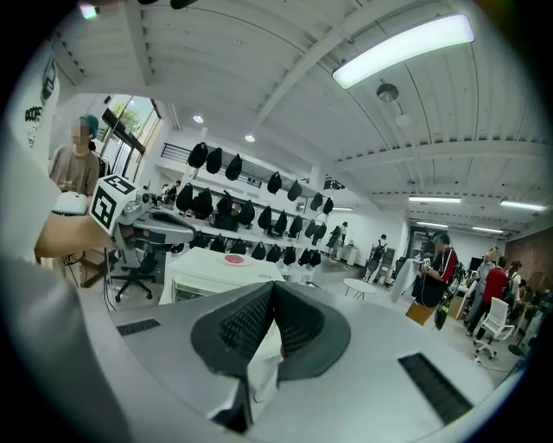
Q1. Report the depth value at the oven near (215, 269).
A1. 42.7 cm.

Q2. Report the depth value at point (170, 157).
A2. 573.5 cm.

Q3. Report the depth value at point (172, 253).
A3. 106.4 cm.

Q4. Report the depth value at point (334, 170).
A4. 275.1 cm.

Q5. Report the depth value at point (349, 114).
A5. 139.4 cm.

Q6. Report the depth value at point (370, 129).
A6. 149.4 cm.

